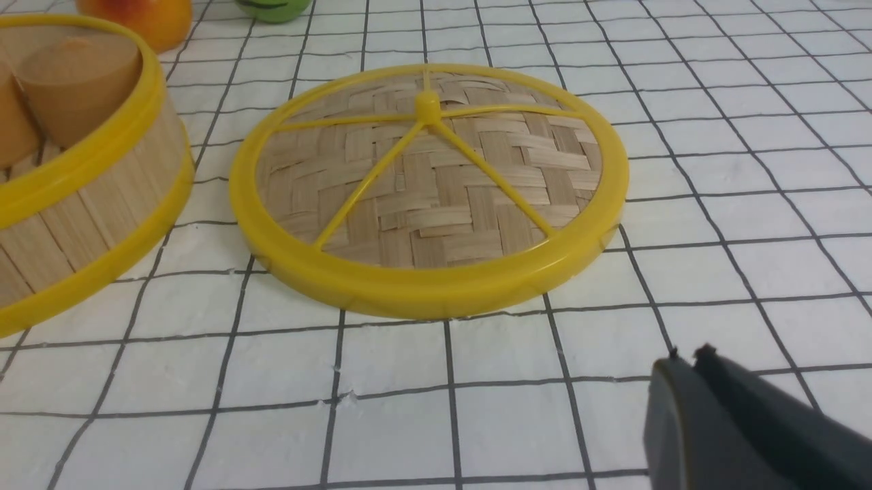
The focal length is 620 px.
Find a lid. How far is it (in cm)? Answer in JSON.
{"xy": [428, 184], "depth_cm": 31.4}
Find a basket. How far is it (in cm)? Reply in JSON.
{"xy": [88, 210], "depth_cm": 29.0}
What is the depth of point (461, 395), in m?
0.26
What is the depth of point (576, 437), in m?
0.24
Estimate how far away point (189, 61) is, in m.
0.50
